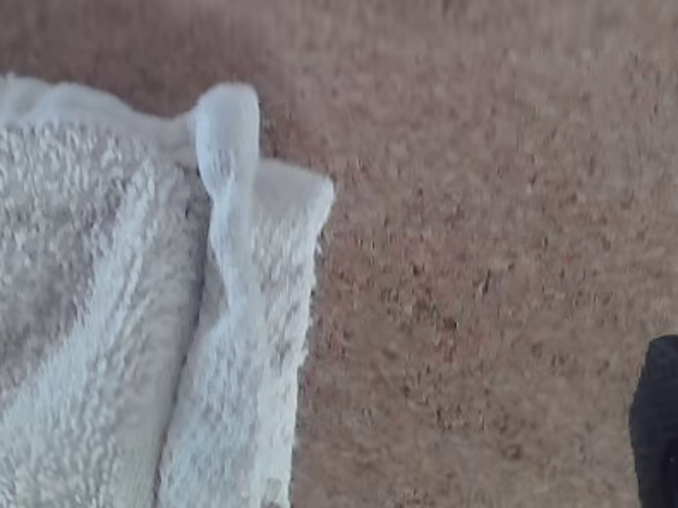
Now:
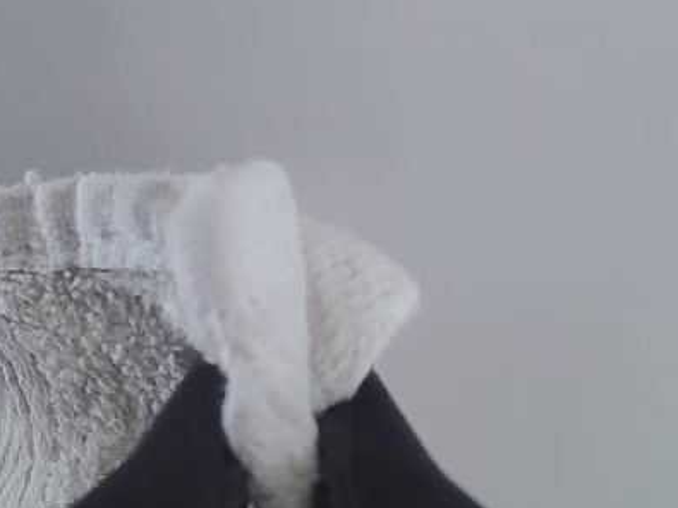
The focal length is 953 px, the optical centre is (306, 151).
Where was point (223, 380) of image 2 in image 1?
on the gripper
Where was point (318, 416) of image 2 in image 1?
on the gripper
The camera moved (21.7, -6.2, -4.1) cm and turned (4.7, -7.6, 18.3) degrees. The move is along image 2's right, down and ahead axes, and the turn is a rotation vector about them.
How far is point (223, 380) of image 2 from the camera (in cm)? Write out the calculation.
In image 1: it moves with the camera, so can't triangulate
Depth by eye ≈ 8.2 cm
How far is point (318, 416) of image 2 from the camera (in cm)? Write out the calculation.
In image 1: it moves with the camera, so can't triangulate
Depth by eye ≈ 7.6 cm
